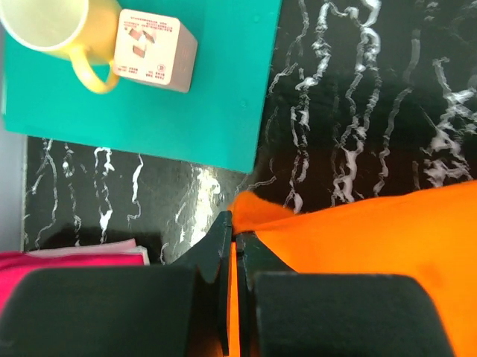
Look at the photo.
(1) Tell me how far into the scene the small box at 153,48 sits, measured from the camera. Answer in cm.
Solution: Roughly 26.8 centimetres.
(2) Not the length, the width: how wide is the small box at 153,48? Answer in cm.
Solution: Maybe 8.1 centimetres.
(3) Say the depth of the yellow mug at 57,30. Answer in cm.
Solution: I'd say 24.6 centimetres.
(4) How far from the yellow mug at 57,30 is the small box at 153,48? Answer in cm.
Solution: 8.0 centimetres
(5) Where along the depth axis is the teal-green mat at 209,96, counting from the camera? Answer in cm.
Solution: Looks like 32.6 centimetres.
